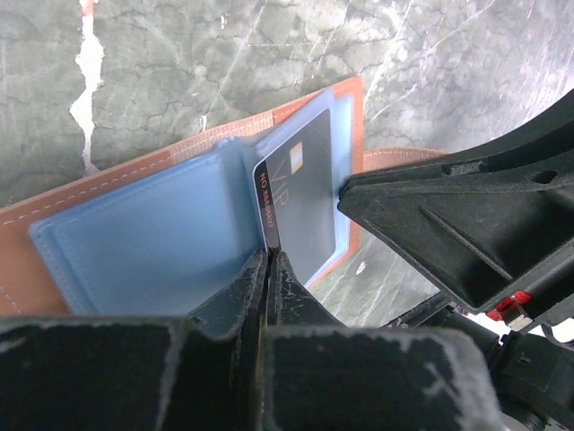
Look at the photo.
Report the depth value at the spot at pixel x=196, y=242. Around 12.2 centimeters.
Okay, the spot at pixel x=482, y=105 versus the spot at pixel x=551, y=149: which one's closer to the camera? Should be the spot at pixel x=551, y=149.
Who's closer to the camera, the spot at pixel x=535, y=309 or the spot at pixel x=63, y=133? The spot at pixel x=63, y=133, I think.
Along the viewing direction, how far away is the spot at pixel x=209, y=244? Its depth is about 12.5 centimeters.
